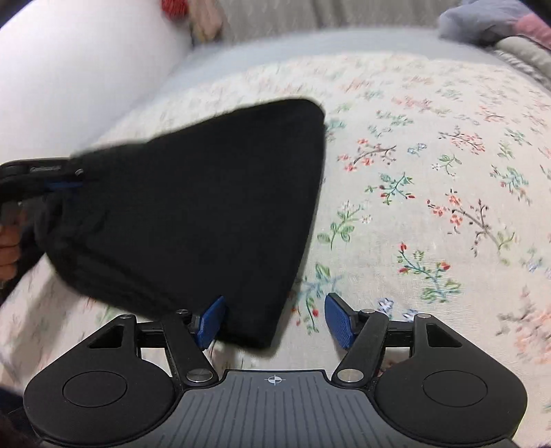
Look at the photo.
Query: I wonder if the spot at pixel <148, 113> is further away from the camera than the spot at pixel <309, 414>.
Result: yes
Query: If I drew a straight line from the spot at pixel <364, 233> to the spot at pixel <309, 414>, how long would it be?
Result: 141 millimeters
Query: hey which is further back, the spot at pixel <364, 233> or the spot at pixel <173, 31>
Result: the spot at pixel <173, 31>
Query: What's the z-distance of the spot at pixel <121, 65> from the camera?
Result: 1293 millimeters
